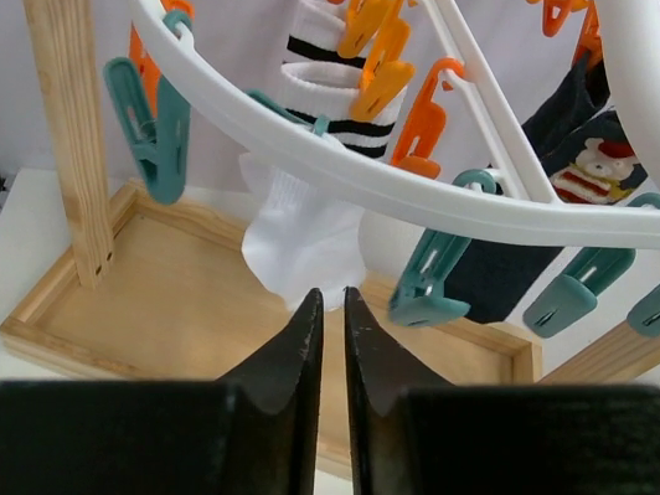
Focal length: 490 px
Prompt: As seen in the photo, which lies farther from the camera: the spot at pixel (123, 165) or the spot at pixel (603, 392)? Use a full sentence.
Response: Given the spot at pixel (123, 165) and the spot at pixel (603, 392), the farther one from the lens is the spot at pixel (123, 165).

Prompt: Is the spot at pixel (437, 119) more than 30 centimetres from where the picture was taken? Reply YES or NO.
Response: NO

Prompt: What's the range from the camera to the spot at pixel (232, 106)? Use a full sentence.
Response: The camera is separated from the spot at pixel (232, 106) by 12.8 centimetres.

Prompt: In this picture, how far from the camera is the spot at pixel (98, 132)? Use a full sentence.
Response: From where the picture was taken, the spot at pixel (98, 132) is about 42.3 centimetres away.

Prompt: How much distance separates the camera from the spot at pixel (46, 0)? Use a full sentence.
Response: In this image, the depth of the spot at pixel (46, 0) is roughly 30.1 centimetres.

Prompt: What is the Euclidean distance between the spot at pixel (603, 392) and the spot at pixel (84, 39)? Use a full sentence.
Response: The distance separating the spot at pixel (603, 392) and the spot at pixel (84, 39) is roughly 40.7 centimetres.

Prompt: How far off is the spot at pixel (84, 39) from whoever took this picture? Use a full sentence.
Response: The spot at pixel (84, 39) appears at a camera distance of 35.1 centimetres.

